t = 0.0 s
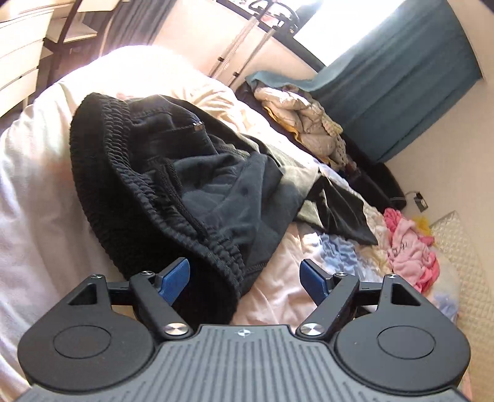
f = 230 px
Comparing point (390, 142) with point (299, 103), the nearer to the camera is point (299, 103).
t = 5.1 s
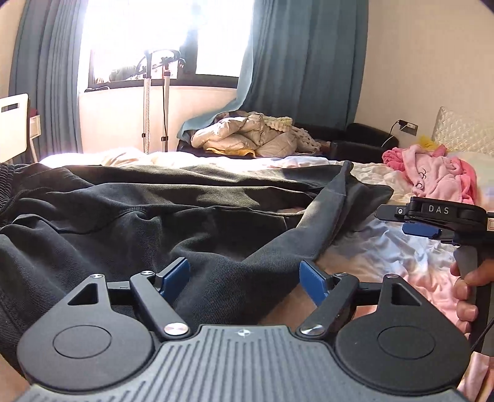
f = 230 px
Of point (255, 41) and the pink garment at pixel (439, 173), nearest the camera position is the pink garment at pixel (439, 173).
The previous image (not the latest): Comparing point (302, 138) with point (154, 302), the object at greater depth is point (302, 138).
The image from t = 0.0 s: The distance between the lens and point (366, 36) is 1.2 m.
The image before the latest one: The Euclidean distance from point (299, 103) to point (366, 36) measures 0.9 m.
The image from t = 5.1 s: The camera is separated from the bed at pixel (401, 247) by 0.4 m.
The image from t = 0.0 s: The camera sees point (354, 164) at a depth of 2.0 m.
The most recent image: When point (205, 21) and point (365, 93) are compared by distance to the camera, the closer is point (205, 21).
